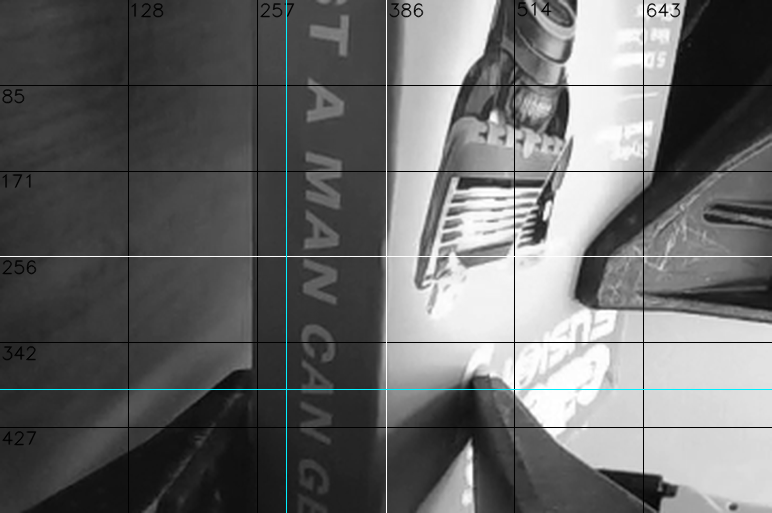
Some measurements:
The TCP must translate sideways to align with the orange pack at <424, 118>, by 1.0 cm right.
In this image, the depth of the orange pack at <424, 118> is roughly 10.5 cm.
